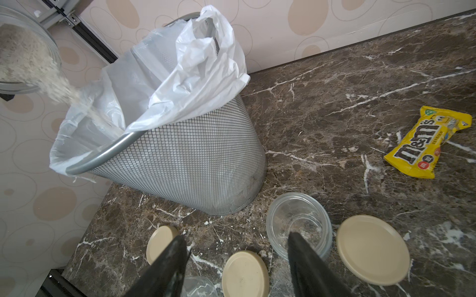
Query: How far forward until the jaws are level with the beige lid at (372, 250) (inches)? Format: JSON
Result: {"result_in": 3.4}
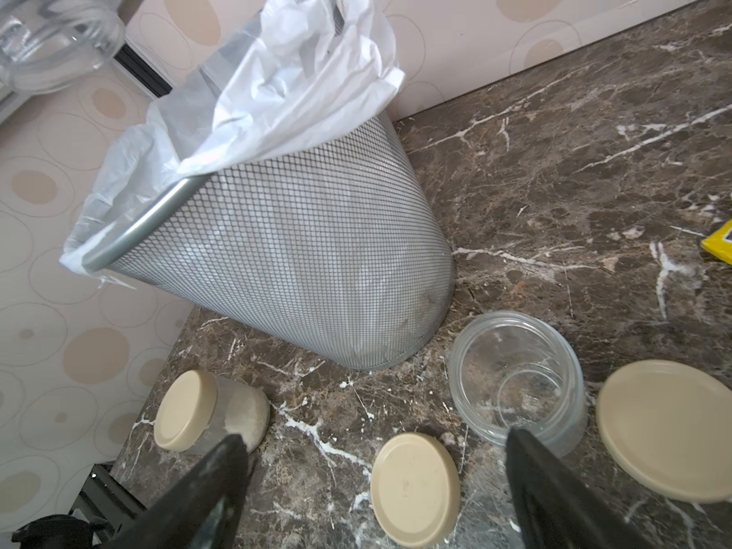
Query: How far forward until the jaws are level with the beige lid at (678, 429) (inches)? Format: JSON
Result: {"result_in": 3.1}
